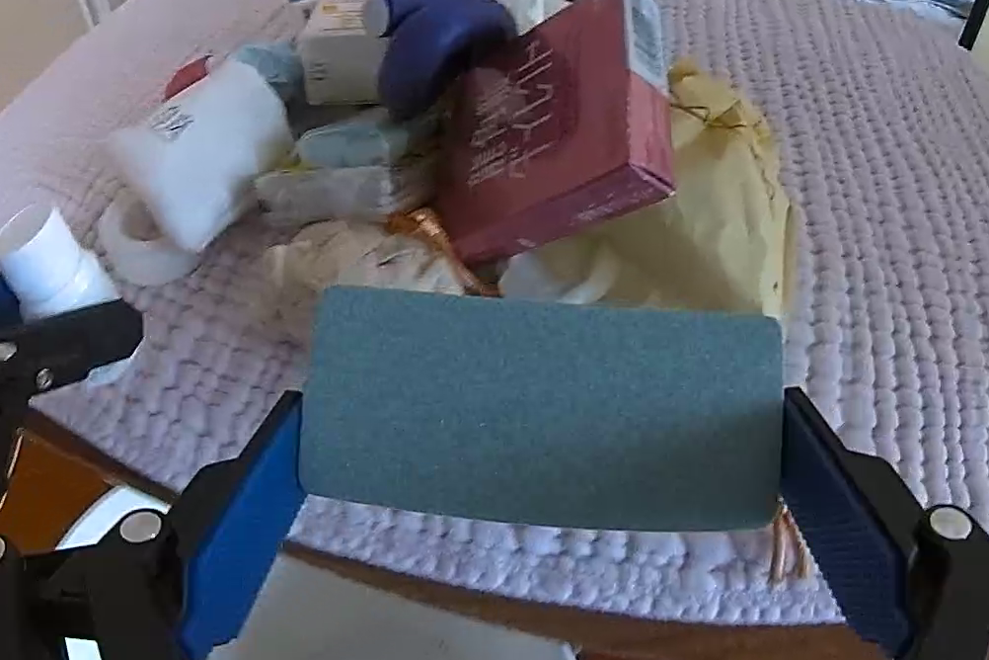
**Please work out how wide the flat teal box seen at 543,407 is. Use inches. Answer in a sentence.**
The physical width of the flat teal box seen at 543,407 comes out to 1.6 inches.

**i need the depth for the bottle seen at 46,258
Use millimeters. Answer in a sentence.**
The bottle seen at 46,258 has a depth from the camera of 122 millimeters.

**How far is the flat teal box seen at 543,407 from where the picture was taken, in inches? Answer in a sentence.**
The estimated depth of the flat teal box seen at 543,407 from the camera is 4.1 inches.

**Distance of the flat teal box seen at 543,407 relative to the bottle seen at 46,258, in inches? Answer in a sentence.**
The straight-line distance between the bottle seen at 46,258 and the flat teal box seen at 543,407 is 5.4 inches.

